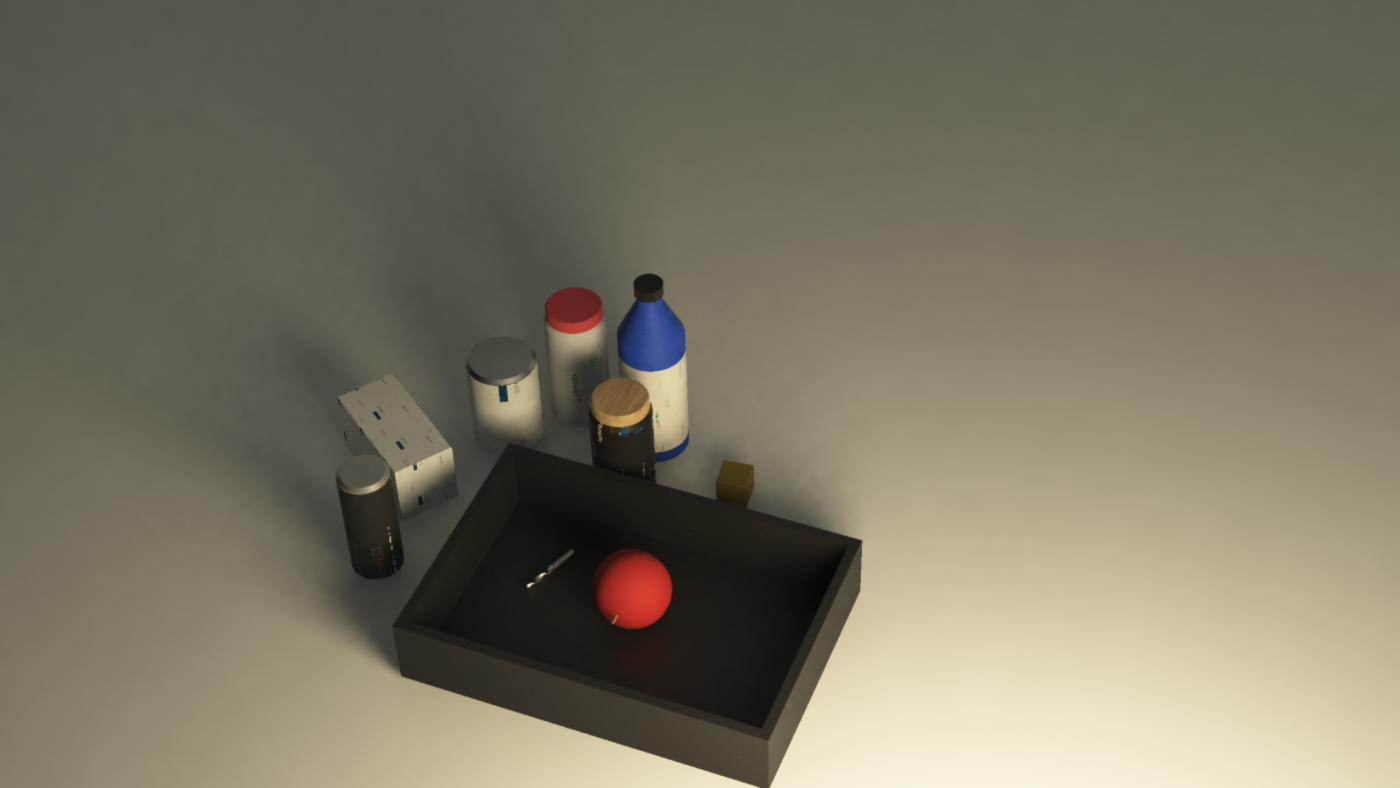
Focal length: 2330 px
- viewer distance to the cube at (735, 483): 2.39 meters
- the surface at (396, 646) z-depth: 2.23 meters
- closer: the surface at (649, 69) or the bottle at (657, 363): The bottle at (657, 363)
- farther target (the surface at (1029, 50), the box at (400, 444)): The surface at (1029, 50)
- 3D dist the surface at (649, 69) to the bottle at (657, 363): 0.71 meters
